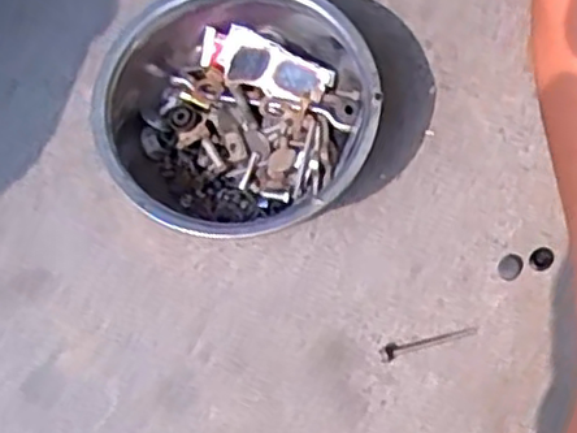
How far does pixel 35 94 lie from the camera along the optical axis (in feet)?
2.21

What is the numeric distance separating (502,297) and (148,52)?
31.4cm

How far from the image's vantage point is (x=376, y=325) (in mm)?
585

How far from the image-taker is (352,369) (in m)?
0.58

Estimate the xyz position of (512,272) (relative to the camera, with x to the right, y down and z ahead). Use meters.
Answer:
(0.160, 0.040, 0.582)

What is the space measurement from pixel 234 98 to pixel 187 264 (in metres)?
0.12

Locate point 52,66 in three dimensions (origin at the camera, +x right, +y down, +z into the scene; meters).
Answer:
(-0.179, -0.115, 0.681)

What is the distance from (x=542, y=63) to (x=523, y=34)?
263 mm

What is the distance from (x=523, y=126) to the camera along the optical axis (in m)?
0.62

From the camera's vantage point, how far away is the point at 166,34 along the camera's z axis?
2.069 ft

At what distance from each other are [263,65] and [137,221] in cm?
14.6

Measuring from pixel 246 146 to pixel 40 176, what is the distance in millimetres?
157

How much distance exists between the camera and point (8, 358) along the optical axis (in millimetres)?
605

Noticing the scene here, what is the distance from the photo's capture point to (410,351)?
57.5cm

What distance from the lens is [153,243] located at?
2.048 feet

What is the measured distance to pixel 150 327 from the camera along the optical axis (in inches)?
23.67

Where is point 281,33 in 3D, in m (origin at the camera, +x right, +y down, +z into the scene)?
(-0.003, -0.134, 0.625)
